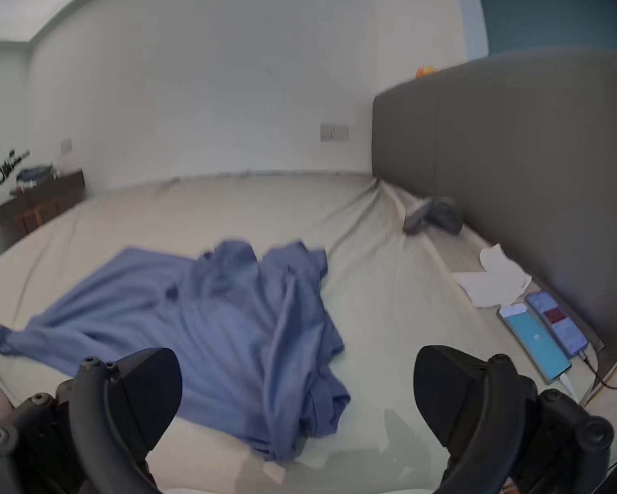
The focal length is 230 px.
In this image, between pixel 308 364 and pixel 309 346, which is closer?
pixel 308 364

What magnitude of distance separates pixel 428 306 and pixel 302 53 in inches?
57.36

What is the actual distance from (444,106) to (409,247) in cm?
50.6

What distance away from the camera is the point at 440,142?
63.7cm

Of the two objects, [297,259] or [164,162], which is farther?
[164,162]

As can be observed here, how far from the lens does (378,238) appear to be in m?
0.522

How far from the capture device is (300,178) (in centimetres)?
116.0

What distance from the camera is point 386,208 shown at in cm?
72.4

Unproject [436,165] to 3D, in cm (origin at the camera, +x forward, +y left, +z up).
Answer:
(68.3, -44.2, 27.5)

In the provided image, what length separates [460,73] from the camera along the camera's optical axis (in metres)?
0.447

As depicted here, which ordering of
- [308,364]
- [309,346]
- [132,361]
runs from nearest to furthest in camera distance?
[132,361]
[308,364]
[309,346]

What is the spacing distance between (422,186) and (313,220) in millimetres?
483

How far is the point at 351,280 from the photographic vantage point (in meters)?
0.384

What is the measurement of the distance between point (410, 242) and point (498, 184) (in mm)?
276

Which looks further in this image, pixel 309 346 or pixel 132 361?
pixel 309 346

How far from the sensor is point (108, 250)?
0.480 metres

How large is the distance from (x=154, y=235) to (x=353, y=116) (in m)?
1.269

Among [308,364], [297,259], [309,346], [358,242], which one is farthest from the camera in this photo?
[358,242]

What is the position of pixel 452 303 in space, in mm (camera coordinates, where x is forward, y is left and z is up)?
(316, -231, -91)

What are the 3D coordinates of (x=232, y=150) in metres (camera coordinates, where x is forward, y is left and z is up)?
(1.302, 0.472, 0.600)

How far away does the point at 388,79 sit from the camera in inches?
40.93

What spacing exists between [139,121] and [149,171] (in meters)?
0.361

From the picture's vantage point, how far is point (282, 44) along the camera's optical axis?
1017 mm
